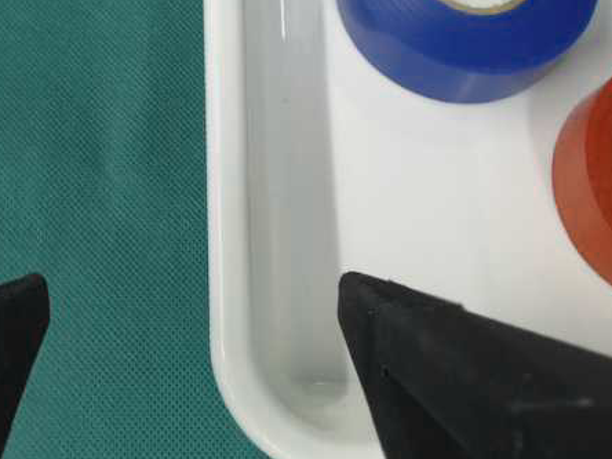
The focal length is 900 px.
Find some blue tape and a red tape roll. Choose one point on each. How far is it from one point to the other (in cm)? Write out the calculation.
Blue tape: pixel (452, 55), depth: about 24.9 cm
Red tape roll: pixel (598, 152), depth: about 24.4 cm
Offset across the image: about 4.7 cm
Depth offset = 24.9 - 24.4 = 0.5 cm
Straight-line distance = sqrt(offset across the image^2 + depth offset^2) = sqrt(4.7^2 + 0.5^2) = 4.7 cm
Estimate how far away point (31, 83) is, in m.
0.259
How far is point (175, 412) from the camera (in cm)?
23.6
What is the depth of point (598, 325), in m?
0.251
